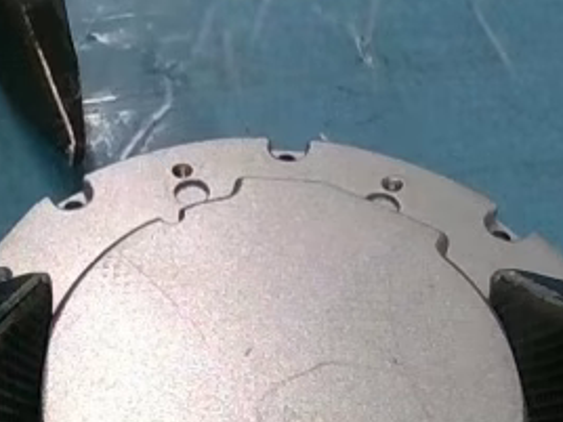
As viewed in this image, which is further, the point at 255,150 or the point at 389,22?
the point at 389,22

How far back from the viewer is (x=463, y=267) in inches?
4.33

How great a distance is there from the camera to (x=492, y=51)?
21.4 cm

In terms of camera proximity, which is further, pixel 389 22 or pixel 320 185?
pixel 389 22

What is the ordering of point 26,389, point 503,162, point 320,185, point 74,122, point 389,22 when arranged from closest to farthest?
point 26,389, point 320,185, point 74,122, point 503,162, point 389,22

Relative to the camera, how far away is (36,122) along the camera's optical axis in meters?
0.165

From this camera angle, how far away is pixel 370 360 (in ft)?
0.306

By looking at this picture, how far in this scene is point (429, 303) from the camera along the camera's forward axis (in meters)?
0.099

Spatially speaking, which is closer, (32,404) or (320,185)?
(32,404)

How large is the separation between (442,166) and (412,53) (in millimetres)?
39

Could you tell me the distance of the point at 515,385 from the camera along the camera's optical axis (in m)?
0.093

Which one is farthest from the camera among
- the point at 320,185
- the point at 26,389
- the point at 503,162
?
the point at 503,162

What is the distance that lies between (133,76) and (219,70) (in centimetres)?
2.1

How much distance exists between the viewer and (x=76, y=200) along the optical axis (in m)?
0.116

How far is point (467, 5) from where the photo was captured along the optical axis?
0.226m

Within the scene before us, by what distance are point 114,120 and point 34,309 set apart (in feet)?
0.318

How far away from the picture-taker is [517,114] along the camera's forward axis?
0.199 metres

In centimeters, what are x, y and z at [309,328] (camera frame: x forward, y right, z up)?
(9.5, 0.3, -1.3)

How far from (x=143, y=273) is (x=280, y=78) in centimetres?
10.9

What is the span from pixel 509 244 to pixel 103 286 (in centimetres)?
5.4

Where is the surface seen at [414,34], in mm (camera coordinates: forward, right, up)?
(215, 33, 44)

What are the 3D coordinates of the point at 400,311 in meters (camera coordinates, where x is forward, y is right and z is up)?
(0.098, 0.013, -0.012)

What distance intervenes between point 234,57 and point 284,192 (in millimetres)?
100
